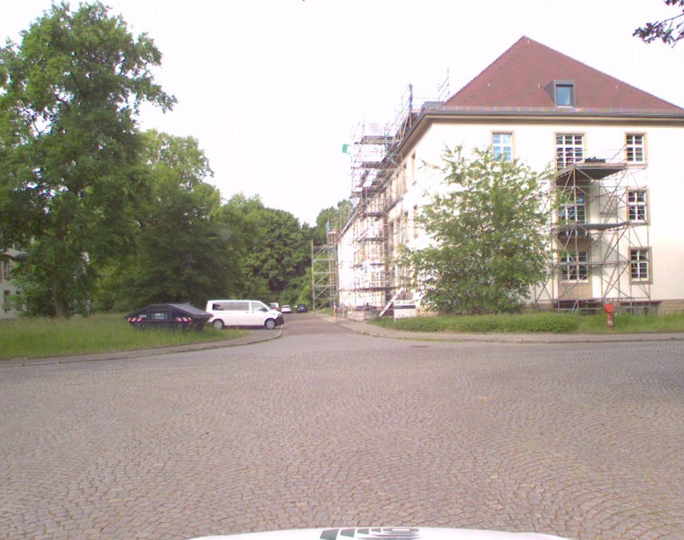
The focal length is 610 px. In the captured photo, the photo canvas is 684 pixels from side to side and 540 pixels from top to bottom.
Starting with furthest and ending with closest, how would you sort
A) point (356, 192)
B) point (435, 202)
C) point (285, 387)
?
point (356, 192) > point (435, 202) > point (285, 387)

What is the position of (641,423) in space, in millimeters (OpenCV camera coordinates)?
(3650, 1846, 7143)

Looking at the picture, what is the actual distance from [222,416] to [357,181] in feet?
142

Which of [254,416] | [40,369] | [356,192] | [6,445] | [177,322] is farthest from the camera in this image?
[356,192]

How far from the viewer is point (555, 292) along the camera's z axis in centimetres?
3525

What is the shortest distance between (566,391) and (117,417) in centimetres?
691

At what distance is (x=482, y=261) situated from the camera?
93.0 feet

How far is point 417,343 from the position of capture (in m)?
21.7

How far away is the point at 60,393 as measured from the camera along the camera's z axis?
11446 mm

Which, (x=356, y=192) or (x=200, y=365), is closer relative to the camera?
(x=200, y=365)

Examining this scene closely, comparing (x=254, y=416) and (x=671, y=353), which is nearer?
(x=254, y=416)

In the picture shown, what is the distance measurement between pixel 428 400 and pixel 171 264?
48689mm

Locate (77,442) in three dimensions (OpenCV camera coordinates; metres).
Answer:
(-3.07, 1.99, 7.08)

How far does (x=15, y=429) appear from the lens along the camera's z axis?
8095mm

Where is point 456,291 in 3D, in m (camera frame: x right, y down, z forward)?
(5.41, 1.02, 28.08)

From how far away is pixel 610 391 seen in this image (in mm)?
9733

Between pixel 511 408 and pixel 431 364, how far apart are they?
5.99 metres

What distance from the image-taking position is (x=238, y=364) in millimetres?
15678

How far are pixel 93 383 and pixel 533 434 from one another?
9.65 metres

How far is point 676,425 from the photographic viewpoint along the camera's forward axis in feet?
23.0

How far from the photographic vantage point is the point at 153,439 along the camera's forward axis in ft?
23.5

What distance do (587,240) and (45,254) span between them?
33.6m

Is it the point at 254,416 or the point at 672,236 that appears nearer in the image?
the point at 254,416
